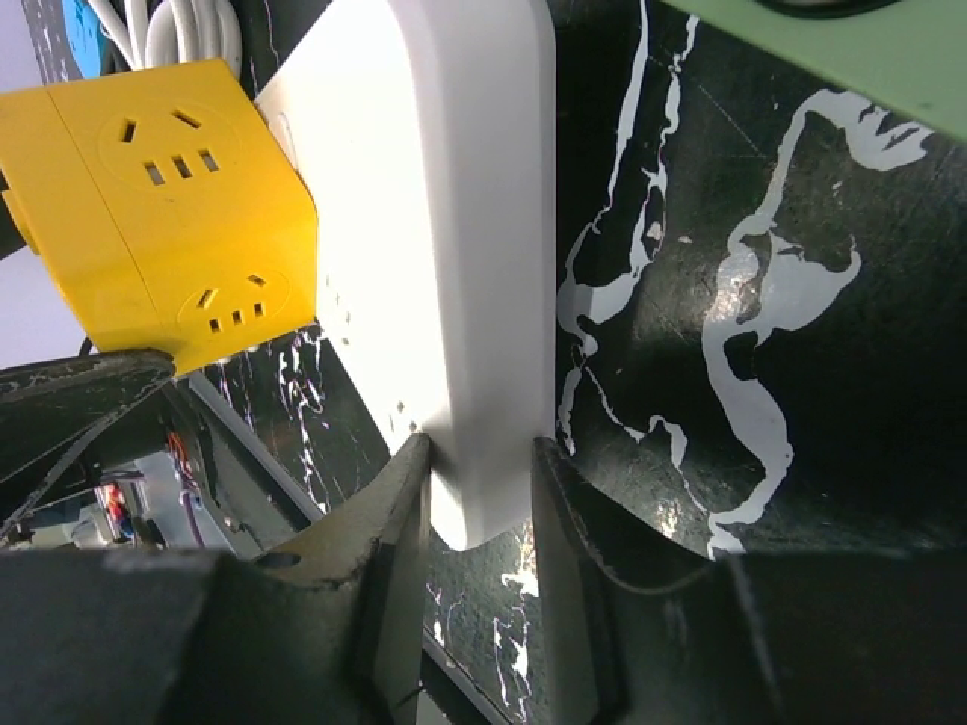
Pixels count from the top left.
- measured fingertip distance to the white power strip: 83mm
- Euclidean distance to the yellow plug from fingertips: 92mm
